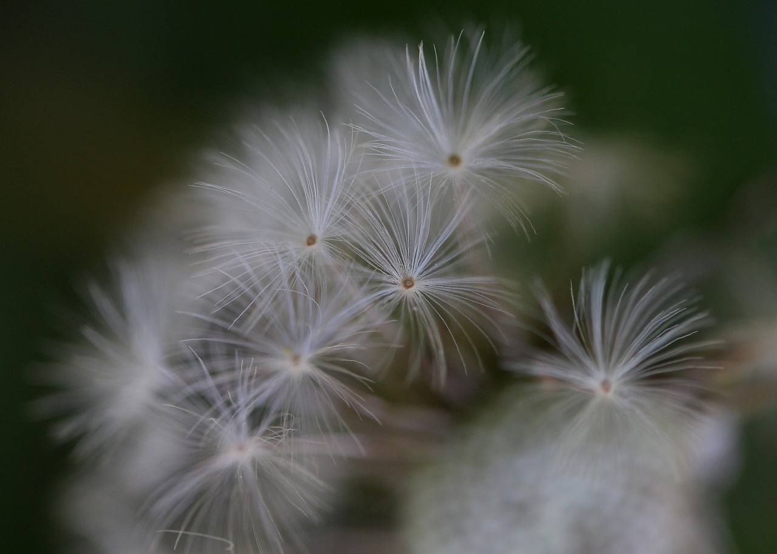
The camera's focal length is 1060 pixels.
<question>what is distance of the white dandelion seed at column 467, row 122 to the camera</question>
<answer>59 mm</answer>
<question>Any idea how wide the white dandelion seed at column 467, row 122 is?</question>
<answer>12 mm</answer>
